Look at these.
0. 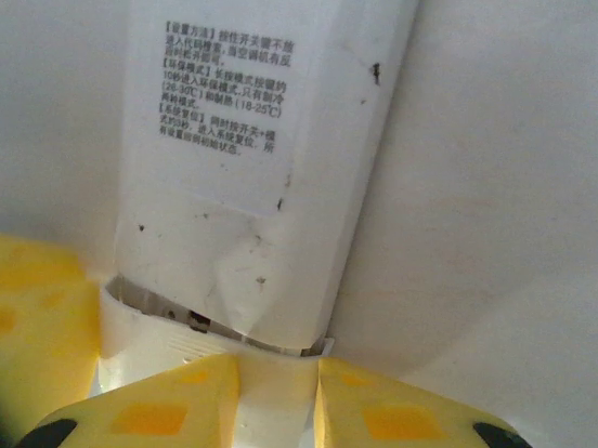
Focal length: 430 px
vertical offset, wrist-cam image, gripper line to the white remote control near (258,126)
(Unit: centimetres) 5.4 up
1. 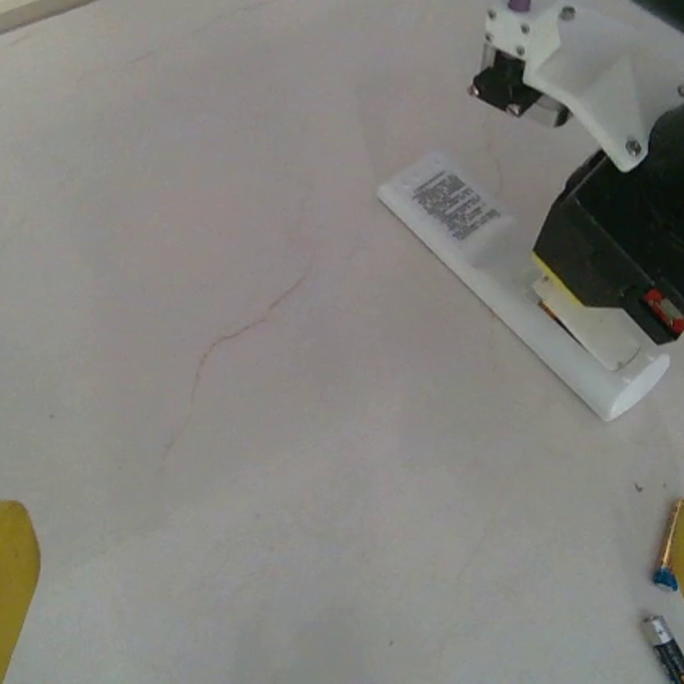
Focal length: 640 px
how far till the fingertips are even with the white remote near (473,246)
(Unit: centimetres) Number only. 28.0
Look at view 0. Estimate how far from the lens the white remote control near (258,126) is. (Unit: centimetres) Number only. 7.4
